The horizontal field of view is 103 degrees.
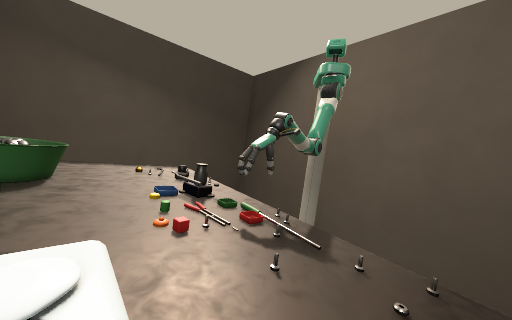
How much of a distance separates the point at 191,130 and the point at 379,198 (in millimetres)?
2643

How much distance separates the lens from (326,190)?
241.2 cm

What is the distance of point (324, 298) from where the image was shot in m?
0.393

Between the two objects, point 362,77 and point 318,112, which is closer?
point 318,112

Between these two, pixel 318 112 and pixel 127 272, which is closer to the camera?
pixel 127 272

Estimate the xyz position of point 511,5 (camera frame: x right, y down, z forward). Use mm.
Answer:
(1760, -1064, 1402)

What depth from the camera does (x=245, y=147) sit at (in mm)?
3785

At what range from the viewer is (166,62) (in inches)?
111.80

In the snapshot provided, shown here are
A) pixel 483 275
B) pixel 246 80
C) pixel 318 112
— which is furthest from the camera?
pixel 246 80

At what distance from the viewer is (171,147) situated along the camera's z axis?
9.927 ft

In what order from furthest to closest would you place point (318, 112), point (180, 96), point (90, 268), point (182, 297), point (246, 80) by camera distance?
point (246, 80) → point (180, 96) → point (318, 112) → point (182, 297) → point (90, 268)

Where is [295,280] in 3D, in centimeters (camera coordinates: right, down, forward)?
(8.5, 25.9, 43.7)

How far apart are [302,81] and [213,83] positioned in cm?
142.2

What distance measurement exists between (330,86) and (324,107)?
0.499 feet

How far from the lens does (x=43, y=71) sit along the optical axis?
214.3 centimetres

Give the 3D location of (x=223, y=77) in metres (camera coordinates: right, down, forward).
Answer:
(-0.541, -1.373, 3.387)

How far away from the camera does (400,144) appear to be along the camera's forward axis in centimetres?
185.7

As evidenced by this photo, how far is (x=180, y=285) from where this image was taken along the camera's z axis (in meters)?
0.376

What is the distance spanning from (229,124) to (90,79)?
1.917 m

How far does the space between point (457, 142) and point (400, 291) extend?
67.53 inches

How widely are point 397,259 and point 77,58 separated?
152.56 inches

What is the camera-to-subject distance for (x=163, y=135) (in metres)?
2.937

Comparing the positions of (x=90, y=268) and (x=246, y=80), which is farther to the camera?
(x=246, y=80)
